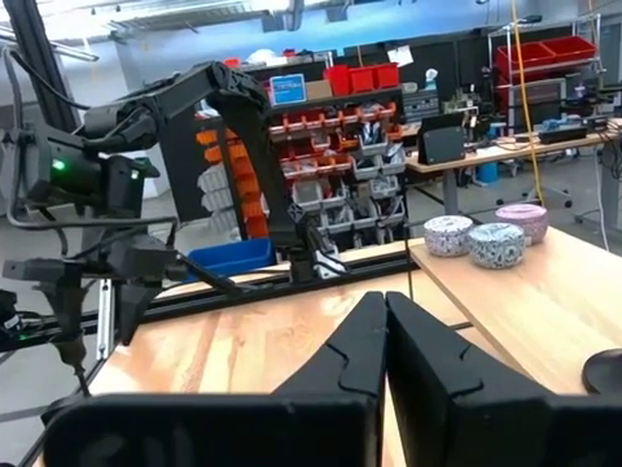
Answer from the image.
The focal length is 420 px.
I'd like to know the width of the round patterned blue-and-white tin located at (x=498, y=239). approximately 2.4 in
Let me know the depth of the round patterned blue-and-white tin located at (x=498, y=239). approximately 18.3 in
